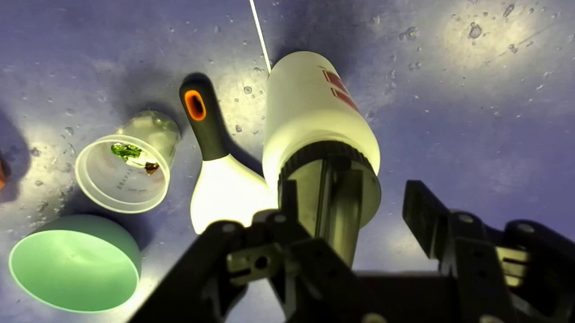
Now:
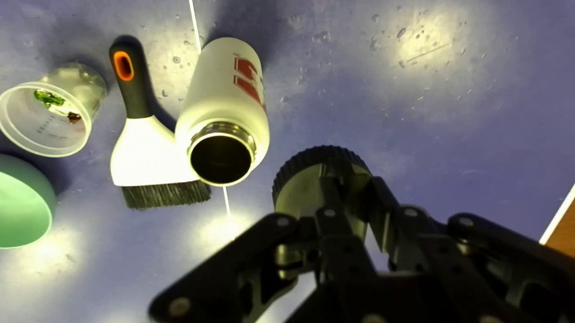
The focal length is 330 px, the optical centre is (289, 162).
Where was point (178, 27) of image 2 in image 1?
[247, 54]
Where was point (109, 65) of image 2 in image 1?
[180, 108]
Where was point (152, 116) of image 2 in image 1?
[229, 155]
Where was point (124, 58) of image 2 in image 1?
[195, 97]
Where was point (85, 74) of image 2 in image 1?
[158, 121]
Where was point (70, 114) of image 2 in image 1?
[147, 164]
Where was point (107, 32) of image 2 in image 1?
[175, 73]
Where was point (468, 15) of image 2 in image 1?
out of view
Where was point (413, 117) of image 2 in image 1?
[532, 112]
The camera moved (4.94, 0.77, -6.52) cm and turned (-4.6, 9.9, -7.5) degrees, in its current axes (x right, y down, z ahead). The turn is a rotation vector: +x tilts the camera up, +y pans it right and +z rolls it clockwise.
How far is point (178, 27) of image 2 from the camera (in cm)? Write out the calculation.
In image 1: (247, 54)
Lens distortion: small
Corrected for the turn = (247, 54) rotated by (4.6, -9.9, 7.5) degrees = (203, 11)
Shift in x = 203 − 178 = 25 px
Pixels from centre = 203 − 289 = -86 px
Depth = (focal length × move right − pixels from centre × move ahead) / shift = (330 × 4.94 − (-86) × (-6.52)) / 25 = (1630.2 − 560.72) / 25 = 1069.48 / 25 = 42.8 cm
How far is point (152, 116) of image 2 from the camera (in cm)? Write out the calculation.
In image 1: (229, 155)
Lens distortion: small
Corrected for the turn = (229, 155) rotated by (4.6, -9.9, 7.5) degrees = (170, 115)
Shift in x = 170 − 152 = 18 px
Pixels from centre = 170 − 289 = -119 px
Depth = (focal length × move right − pixels from centre × move ahead) / shift = (330 × 4.94 − (-119) × (-6.52)) / 18 = (1630.2 − 775.88) / 18 = 854.32 / 18 = 47.5 cm
